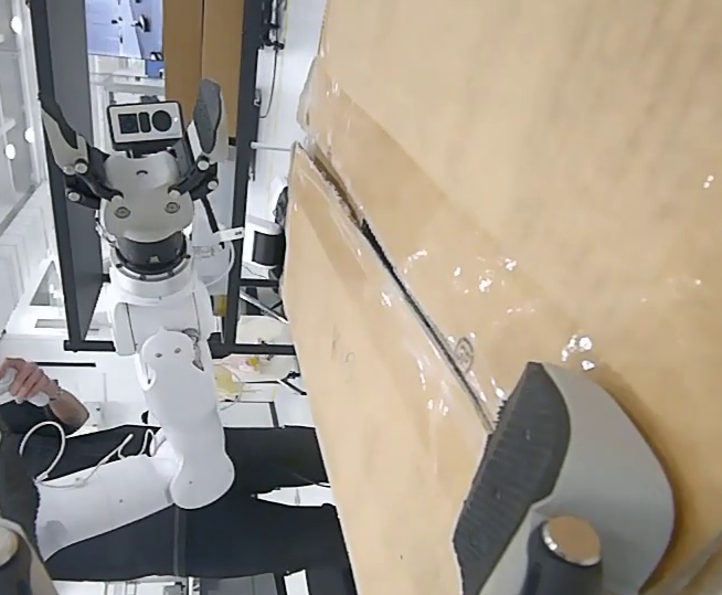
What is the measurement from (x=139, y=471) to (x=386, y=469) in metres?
0.52

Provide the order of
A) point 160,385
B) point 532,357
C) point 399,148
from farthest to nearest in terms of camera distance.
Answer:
point 160,385
point 399,148
point 532,357

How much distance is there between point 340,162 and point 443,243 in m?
0.12

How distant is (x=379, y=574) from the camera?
0.20 metres

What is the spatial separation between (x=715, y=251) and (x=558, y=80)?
0.167 feet

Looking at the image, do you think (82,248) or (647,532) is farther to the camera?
(82,248)

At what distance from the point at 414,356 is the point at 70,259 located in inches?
35.06

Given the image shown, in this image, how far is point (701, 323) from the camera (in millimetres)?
81

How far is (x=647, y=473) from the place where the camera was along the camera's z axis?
8.3cm

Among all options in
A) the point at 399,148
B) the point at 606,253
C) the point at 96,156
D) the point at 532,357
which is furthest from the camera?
the point at 96,156

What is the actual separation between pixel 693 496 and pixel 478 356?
0.219 ft

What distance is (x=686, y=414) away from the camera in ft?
0.27

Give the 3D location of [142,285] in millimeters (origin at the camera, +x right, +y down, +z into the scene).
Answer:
(-190, -8, 451)

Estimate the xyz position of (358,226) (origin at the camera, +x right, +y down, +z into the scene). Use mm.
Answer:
(-2, -29, 241)

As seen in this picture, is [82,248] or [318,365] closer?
[318,365]

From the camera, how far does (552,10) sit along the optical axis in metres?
0.12

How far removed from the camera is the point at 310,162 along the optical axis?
0.31m

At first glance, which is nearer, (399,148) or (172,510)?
(399,148)

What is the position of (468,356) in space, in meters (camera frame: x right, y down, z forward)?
(0.029, 0.017, 0.149)

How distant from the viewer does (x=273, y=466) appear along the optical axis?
3.336 ft

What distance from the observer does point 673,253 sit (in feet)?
0.28

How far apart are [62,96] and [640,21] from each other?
94.8cm

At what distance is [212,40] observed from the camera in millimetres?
835
